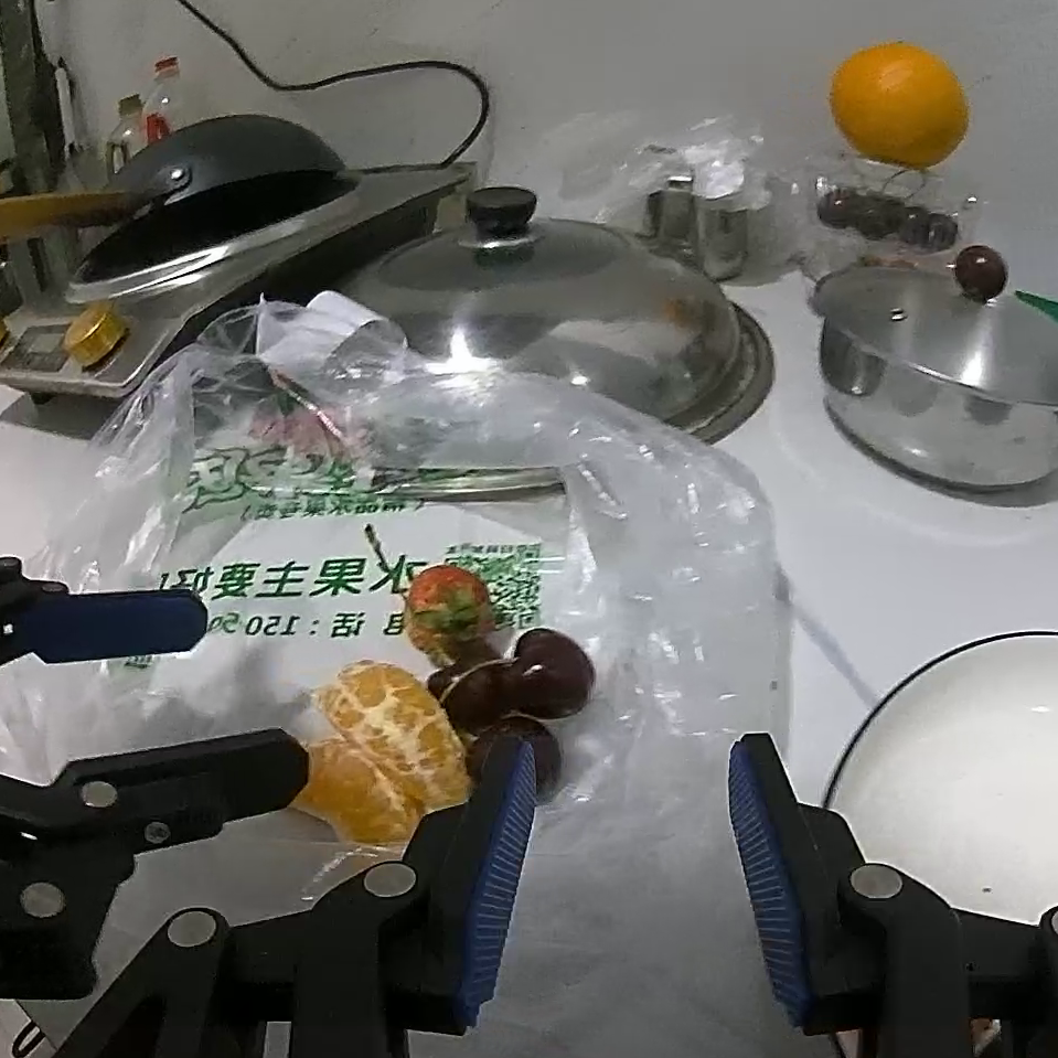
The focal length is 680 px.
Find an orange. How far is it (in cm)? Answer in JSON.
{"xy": [900, 108], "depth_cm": 32.3}
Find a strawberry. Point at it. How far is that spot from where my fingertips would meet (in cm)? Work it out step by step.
Where the fingertips would meet: at (635, 762), depth: about 12.9 cm
Strawberry: at (452, 616), depth: about 21.5 cm
Ahead = object depth - fingertip depth = 21.5 - 12.9 = 8.6 cm
Right of the fingertips: about -5.8 cm
Down from the fingertips: about -2.3 cm
Total distance = sqrt(ahead^2 + right^2 + down^2) = sqrt(8.6^2 + (-5.8)^2 + (-2.3)^2) = 10.6 cm
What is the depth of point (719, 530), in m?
0.212
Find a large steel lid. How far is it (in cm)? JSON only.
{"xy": [575, 302], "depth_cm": 33.3}
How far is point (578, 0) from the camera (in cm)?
45.0
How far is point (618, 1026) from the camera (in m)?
0.146
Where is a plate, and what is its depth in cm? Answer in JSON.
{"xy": [1023, 776], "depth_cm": 18.7}
